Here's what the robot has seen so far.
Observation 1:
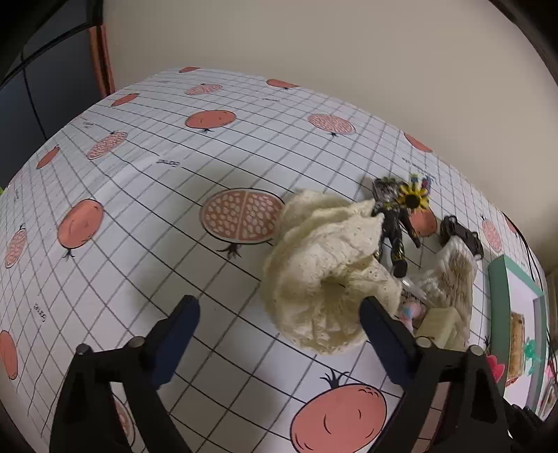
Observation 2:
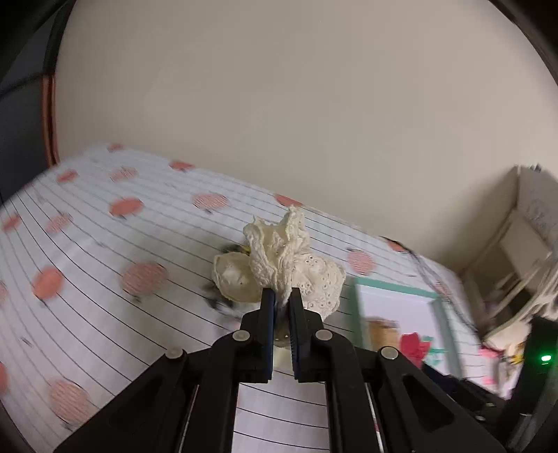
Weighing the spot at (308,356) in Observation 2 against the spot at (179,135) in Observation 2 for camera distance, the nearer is the spot at (308,356) in Observation 2.
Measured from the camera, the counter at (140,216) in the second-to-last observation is 16.1 centimeters away.
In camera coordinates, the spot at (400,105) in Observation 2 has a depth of 34.4 centimeters.
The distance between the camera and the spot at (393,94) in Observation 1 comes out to 28.8 centimeters.
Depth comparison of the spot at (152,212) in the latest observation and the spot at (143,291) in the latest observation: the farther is the spot at (152,212) in the latest observation.
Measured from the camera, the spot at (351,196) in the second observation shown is 48.8 centimeters away.
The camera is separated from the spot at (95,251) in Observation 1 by 13.8 centimeters.
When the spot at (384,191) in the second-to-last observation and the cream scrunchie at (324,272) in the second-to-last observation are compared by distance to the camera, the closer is the cream scrunchie at (324,272) in the second-to-last observation.
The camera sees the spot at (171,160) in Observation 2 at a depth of 50.2 centimeters.
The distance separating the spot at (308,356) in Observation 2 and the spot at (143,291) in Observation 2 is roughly 25.5 centimeters.
